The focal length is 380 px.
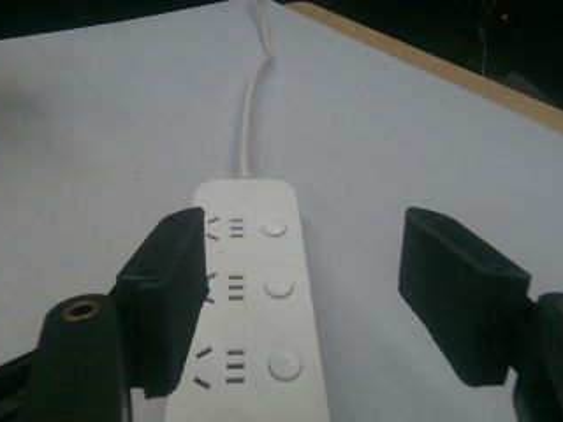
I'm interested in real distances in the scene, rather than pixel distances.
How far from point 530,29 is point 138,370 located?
190.9cm

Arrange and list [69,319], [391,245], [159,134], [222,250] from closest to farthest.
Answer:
[69,319] → [222,250] → [391,245] → [159,134]

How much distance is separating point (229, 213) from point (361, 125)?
0.650 feet

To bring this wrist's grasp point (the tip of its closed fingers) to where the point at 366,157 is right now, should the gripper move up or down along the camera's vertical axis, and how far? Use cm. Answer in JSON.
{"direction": "up", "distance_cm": 5.6}

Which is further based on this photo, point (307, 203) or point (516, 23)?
point (516, 23)

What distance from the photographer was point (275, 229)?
0.227 metres

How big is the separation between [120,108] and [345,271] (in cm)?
27.5

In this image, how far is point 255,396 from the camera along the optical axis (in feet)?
0.526

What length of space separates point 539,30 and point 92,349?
1.896m

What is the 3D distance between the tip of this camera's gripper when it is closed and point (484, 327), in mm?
54

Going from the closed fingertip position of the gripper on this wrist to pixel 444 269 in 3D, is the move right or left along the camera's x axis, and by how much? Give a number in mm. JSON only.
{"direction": "right", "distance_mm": 31}

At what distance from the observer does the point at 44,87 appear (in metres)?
0.391

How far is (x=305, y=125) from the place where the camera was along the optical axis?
0.371 metres

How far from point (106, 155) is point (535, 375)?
1.069 feet

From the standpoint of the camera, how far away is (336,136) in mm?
361

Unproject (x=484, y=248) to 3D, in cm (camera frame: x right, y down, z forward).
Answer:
(4.2, 0.8, 8.0)

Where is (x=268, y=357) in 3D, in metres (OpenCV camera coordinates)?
(-0.006, 0.067, 0.173)

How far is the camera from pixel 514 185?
32.4 cm

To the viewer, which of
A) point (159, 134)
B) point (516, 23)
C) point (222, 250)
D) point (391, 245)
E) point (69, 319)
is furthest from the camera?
point (516, 23)

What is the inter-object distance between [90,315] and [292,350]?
0.127 metres

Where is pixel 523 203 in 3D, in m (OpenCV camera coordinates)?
(0.191, -0.006, 0.309)

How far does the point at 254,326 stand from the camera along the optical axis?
18.3cm

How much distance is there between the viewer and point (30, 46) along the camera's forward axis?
46.1 cm

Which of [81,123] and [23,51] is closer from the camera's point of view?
[81,123]

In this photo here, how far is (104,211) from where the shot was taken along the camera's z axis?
272mm

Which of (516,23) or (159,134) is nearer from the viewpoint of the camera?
(159,134)

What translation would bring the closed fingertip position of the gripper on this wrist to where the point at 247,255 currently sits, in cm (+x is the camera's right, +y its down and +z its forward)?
(-2.3, 1.6, 10.0)
